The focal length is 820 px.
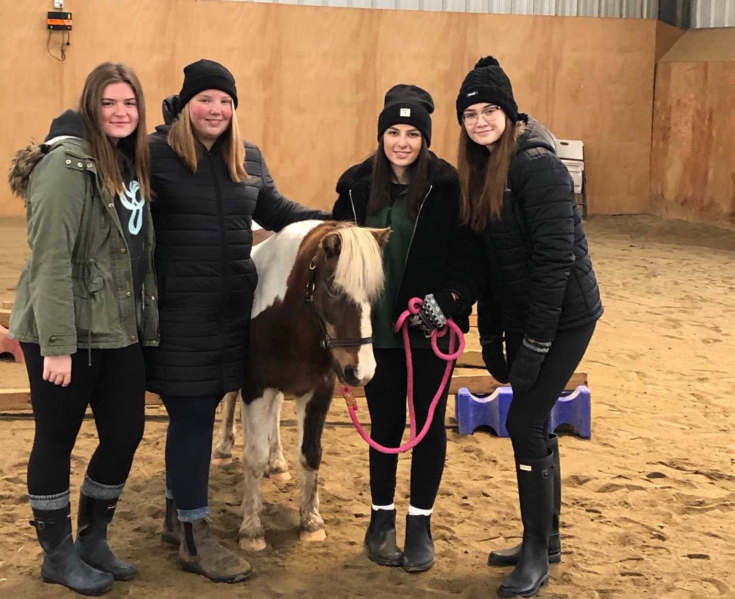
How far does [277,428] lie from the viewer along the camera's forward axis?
3516 mm

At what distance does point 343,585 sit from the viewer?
2.60 metres

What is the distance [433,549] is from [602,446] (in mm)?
1420

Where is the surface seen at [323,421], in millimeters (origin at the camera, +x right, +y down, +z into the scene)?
(-163, 450, 3020)

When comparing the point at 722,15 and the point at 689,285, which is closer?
the point at 689,285

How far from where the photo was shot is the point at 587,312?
95.7 inches

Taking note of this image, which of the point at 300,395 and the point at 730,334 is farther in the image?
the point at 730,334

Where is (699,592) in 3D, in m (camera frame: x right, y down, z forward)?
(1.04, 0.92, 2.58)

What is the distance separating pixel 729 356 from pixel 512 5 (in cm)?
793

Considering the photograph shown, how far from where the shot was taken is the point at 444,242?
2.52 m

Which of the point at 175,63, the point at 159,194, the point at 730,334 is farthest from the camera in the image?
the point at 175,63

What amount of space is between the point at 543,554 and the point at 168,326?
1375 millimetres

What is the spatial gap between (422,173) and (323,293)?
471 mm

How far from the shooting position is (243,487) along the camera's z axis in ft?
11.2

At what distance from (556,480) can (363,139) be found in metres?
8.91

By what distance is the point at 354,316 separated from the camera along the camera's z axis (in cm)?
244

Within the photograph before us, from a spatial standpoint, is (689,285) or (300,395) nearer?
(300,395)

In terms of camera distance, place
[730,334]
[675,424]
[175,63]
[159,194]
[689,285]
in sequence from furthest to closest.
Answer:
[175,63]
[689,285]
[730,334]
[675,424]
[159,194]

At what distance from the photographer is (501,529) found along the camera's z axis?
3.03 metres

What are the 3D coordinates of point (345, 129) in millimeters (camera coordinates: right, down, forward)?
(-293, -2286, 11062)

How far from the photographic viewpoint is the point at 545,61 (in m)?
11.6

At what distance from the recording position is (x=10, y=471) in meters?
3.42

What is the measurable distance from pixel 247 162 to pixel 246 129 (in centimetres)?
847
